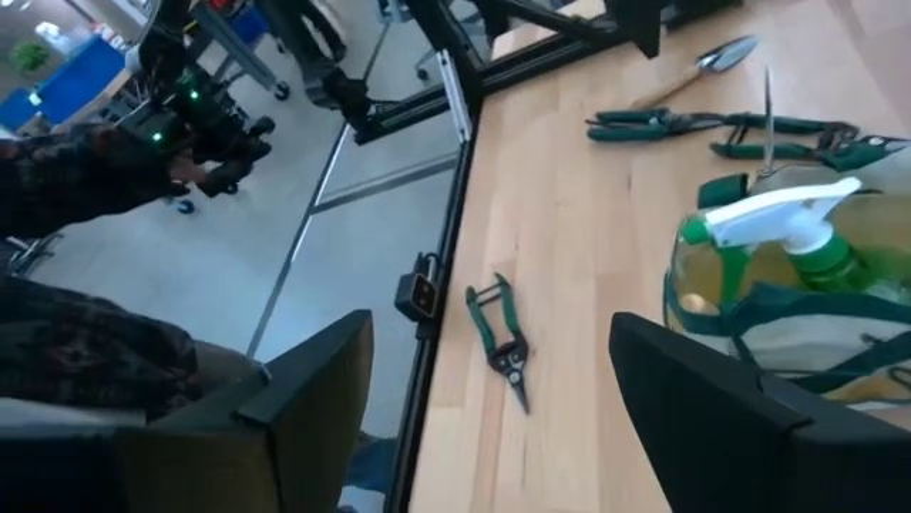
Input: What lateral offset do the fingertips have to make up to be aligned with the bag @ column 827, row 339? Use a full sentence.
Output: The off-center distance of the bag from the gripper centerline is 8.0 inches to the right.
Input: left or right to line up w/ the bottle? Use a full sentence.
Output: The side of the gripper that the bottle is on is the right.
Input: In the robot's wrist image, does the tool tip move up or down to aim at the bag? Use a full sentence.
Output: For pointing at the bag, the required shift in the wrist image is down.
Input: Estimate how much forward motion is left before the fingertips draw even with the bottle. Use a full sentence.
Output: The approach-axis offset between the TCP and the bottle is 6.8 inches.
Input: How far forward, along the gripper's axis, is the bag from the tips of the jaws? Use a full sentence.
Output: Measured along the approach axis, the fingertips are short of the bag by 5.2 inches.
